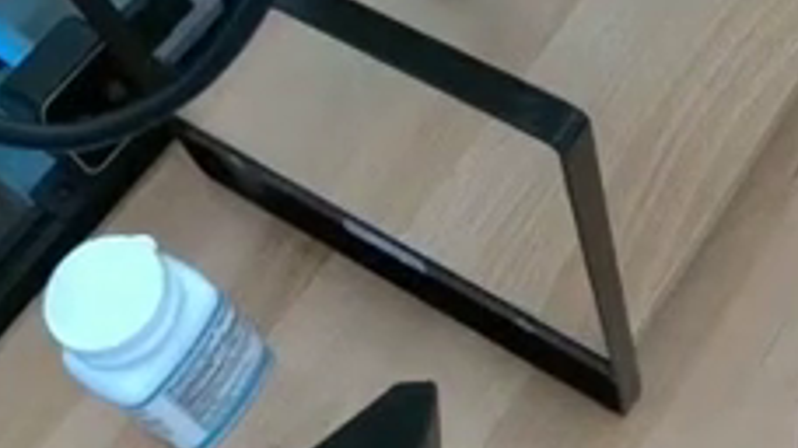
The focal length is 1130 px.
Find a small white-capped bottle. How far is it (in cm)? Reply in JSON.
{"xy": [169, 355], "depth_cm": 35.8}
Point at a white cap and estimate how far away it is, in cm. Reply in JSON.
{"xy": [106, 281], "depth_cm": 34.8}
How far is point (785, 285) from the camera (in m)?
0.407
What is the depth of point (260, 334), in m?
0.427
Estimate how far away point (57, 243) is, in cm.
45.5
